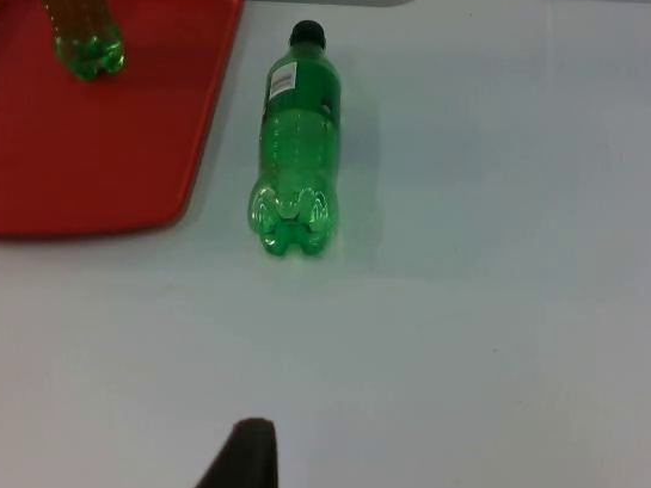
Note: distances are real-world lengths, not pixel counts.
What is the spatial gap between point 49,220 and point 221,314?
162 mm

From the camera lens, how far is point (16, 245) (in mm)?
530

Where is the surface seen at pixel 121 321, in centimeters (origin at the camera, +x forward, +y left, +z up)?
(48.0, 13.6, -5.2)

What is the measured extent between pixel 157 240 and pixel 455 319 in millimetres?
220

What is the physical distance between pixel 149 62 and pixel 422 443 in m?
0.437

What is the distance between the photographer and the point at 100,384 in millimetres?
447

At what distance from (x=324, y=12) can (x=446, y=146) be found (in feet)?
0.743

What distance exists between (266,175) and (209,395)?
0.157 meters

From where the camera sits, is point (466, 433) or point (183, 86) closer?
point (466, 433)

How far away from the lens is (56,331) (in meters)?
0.477

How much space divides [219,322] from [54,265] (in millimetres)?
134

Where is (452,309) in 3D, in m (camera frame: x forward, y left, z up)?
(0.475, -0.082, -0.043)

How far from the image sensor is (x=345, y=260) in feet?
1.664

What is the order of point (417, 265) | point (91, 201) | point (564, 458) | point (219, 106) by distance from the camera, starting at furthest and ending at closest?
point (219, 106) > point (91, 201) > point (417, 265) > point (564, 458)

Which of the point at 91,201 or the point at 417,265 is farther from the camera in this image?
the point at 91,201

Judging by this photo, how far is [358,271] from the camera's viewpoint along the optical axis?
1.641 ft

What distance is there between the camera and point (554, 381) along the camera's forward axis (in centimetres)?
43.7

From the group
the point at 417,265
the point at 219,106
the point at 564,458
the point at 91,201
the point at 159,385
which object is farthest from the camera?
the point at 219,106

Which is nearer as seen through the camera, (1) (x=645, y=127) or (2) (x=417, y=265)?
(2) (x=417, y=265)

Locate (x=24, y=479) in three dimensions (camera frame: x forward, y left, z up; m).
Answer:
(0.408, 0.170, -0.133)

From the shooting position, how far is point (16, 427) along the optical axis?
43.0cm

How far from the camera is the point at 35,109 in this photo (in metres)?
0.631

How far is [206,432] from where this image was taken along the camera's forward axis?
423 millimetres
